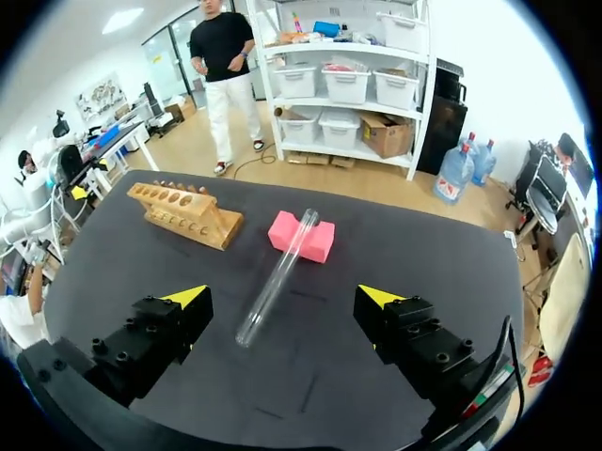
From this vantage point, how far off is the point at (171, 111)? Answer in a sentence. The point at (171, 111) lies at roughly 121 inches from the camera.
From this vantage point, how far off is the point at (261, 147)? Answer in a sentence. The point at (261, 147) lies at roughly 76 inches from the camera.
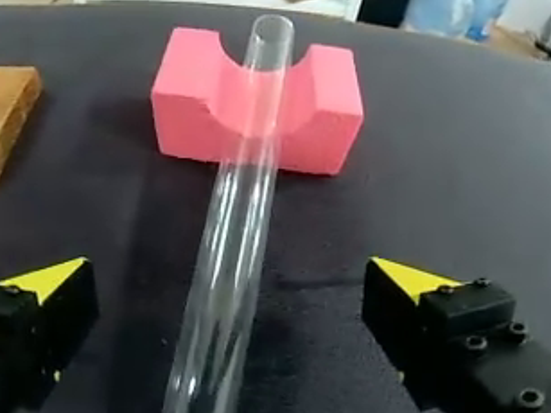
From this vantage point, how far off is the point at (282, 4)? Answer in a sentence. The point at (282, 4) lies at roughly 52 inches from the camera.
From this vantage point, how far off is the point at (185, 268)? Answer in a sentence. The point at (185, 268) lies at roughly 5 inches from the camera.
